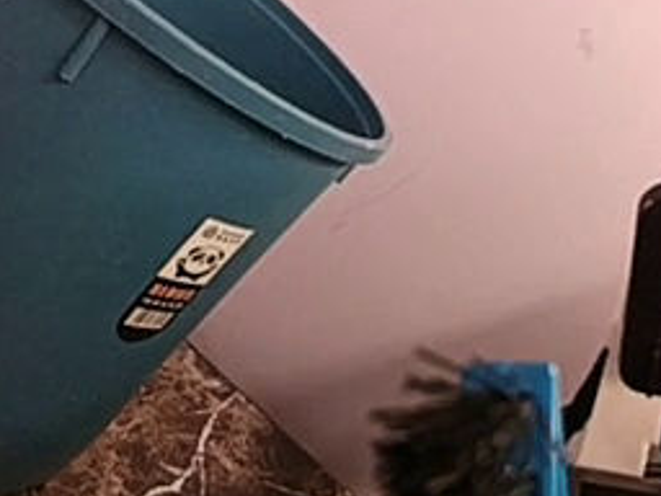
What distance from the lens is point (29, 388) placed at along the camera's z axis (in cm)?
36.1

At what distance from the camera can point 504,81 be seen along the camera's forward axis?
0.697 metres

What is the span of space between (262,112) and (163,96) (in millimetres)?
34

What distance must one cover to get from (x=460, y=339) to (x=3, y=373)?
46.0 cm

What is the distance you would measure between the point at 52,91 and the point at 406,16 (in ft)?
1.535

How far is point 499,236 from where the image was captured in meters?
0.717

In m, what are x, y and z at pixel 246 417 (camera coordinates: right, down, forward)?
(-0.068, 0.133, 0.695)

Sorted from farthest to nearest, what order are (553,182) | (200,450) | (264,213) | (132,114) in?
1. (553,182)
2. (200,450)
3. (264,213)
4. (132,114)

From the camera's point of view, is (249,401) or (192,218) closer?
(192,218)

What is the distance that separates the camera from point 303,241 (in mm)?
764

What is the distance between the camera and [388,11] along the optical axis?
714 millimetres

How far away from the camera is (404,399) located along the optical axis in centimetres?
76.1

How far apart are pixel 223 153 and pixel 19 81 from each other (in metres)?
0.077

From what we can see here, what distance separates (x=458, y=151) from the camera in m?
0.715

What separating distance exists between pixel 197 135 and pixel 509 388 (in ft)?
0.779

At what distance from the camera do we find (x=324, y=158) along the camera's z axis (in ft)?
1.122

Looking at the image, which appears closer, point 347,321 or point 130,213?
point 130,213

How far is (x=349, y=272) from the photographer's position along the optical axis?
0.756 m

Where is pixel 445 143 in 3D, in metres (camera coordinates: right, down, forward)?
(0.093, -0.086, 0.717)

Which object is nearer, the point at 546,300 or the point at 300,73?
the point at 300,73

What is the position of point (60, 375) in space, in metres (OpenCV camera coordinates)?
(-0.115, 0.051, 0.362)

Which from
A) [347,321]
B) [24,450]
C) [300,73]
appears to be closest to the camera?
[24,450]

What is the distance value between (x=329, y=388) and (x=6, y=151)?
513mm
